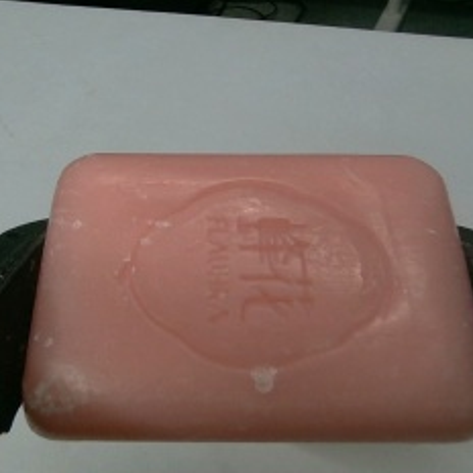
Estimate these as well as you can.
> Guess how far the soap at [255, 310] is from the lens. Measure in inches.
About 2.9 in
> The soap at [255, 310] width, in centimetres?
About 4.9 cm
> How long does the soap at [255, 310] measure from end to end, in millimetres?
About 74 mm
